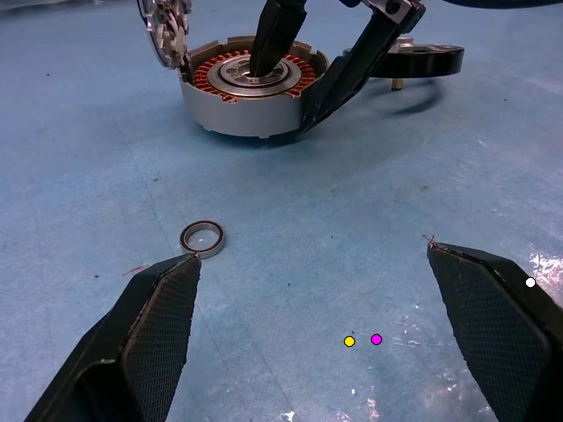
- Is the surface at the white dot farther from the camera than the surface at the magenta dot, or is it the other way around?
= surface at the magenta dot
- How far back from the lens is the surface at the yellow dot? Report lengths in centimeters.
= 13.4
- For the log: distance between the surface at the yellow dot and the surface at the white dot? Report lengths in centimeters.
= 7.7
